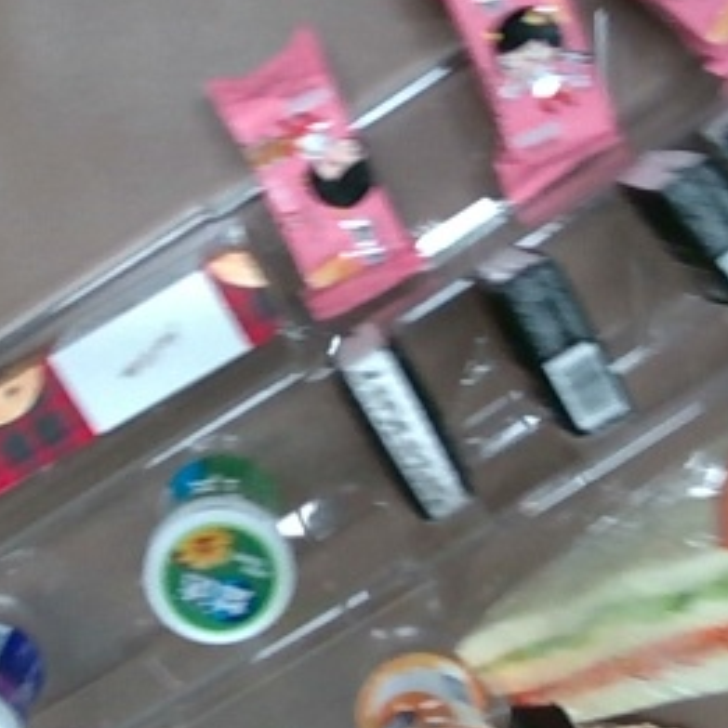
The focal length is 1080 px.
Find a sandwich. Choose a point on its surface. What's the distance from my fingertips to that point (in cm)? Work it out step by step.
Where the fingertips would meet: at (204, 716), depth ≈ 15.5 cm
Sandwich: at (690, 595), depth ≈ 34.3 cm
Ahead = object depth − fingertip depth = 34.3 − 15.5 = 18.8 cm
Right of the fingertips ≈ 14.4 cm
Down from the fingertips ≈ 2.6 cm
Straight-line distance = √(ahead² + right² + down²) = √(18.8² + 14.4² + 2.6²) = 23.8 cm
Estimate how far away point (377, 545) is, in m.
0.55
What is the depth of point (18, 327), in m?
0.56
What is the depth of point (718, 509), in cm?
35.6
